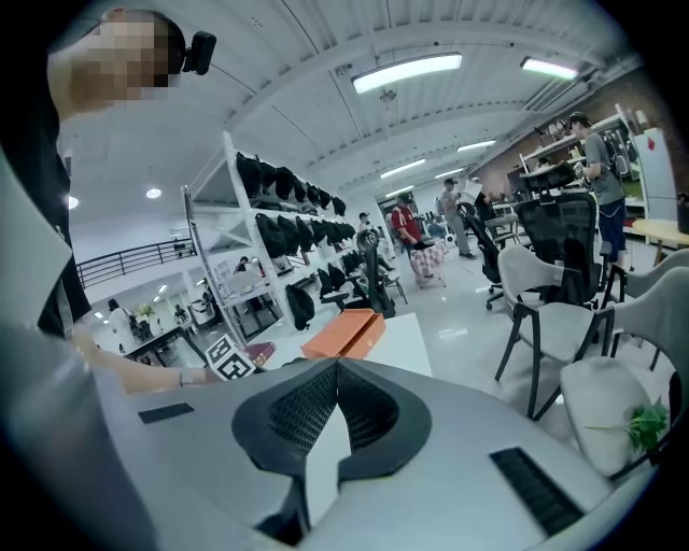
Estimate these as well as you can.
Distance from camera: which is greater, the point at (408,228) or the point at (250,370)? -> That's the point at (408,228).
Distance from camera: which is greater, the point at (291,143) or the point at (296,336)? -> That's the point at (291,143).
Distance from camera: which is greater, the point at (352,325) or the point at (477,295)? -> That's the point at (477,295).
Find the depth of the point at (450,345). In mm, please. -> Its depth is about 1191 mm.
what's the real distance the point at (291,143) to the point at (352,325)
In mm, please. -> Straight line: 2816 mm.
From the point at (408,228), how far is the point at (250,370)? In mm, please. -> Looks like 2667 mm.
How far from the point at (296,336) is the point at (477,295)? In mm, please. -> It's about 2107 mm.
